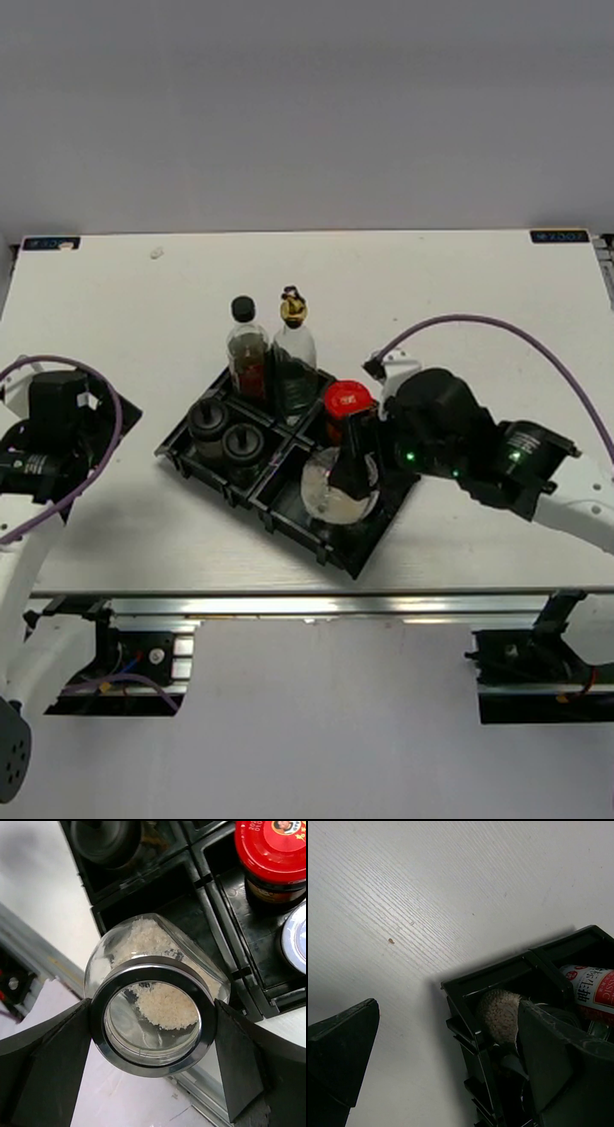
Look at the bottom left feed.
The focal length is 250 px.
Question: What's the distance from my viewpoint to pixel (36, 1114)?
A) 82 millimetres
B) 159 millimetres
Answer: A

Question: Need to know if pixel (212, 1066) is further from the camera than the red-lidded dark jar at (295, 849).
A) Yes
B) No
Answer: A

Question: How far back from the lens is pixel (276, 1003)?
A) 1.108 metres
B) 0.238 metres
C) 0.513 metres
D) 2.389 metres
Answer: B

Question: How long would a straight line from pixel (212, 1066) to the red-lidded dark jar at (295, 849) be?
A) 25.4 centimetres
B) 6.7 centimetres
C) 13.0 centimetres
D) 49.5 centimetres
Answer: A

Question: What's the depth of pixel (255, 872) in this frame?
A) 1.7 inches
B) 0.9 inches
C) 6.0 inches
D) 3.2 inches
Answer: C

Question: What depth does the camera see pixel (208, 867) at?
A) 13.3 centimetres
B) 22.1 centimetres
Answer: B

